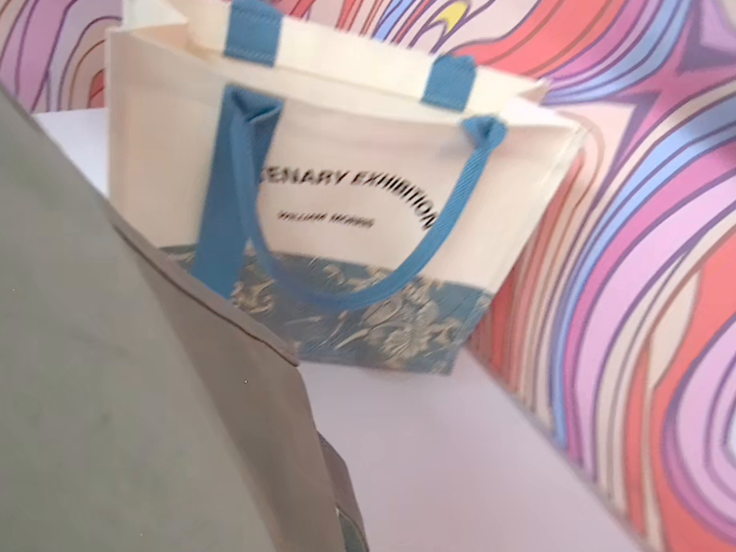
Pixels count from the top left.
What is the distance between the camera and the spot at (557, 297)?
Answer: 0.571 m
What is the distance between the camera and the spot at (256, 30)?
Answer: 0.407 m
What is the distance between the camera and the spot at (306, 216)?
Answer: 0.442 m
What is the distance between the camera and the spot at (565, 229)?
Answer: 0.555 m
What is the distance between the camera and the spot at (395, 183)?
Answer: 0.439 m
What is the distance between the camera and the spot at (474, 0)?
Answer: 0.583 m
